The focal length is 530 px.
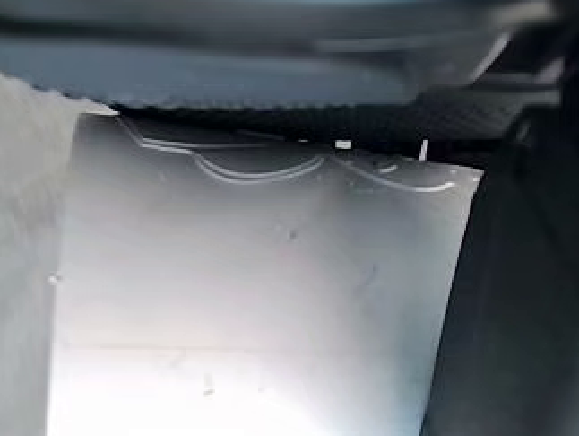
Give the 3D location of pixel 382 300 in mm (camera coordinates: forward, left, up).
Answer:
(80, -14, -13)

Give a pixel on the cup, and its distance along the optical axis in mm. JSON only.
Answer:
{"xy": [250, 348], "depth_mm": 76}

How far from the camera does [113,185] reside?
8.1 cm

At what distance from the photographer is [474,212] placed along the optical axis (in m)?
0.061

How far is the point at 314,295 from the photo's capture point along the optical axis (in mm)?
79

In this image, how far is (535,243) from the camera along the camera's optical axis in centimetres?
4.9

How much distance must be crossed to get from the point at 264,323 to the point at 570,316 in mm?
44

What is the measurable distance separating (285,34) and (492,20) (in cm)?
1.8

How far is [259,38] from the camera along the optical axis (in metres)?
0.050

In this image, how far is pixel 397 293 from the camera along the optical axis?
80 millimetres

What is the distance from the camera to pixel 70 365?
0.236 ft

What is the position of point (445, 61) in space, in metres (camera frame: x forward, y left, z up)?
(0.052, -0.015, 0.015)

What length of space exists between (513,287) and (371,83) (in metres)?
0.025

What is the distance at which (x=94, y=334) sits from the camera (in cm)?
7.3
